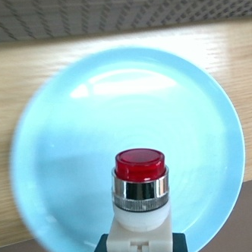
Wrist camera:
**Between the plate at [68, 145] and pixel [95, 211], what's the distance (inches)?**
~2.4 inches.

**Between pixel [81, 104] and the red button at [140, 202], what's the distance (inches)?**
~5.0 inches.

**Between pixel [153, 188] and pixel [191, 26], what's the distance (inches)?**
~6.8 inches.

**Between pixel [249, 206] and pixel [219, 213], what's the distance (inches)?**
~13.9 inches.

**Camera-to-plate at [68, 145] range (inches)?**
~9.5 inches.

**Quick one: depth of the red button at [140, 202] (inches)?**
~5.2 inches.

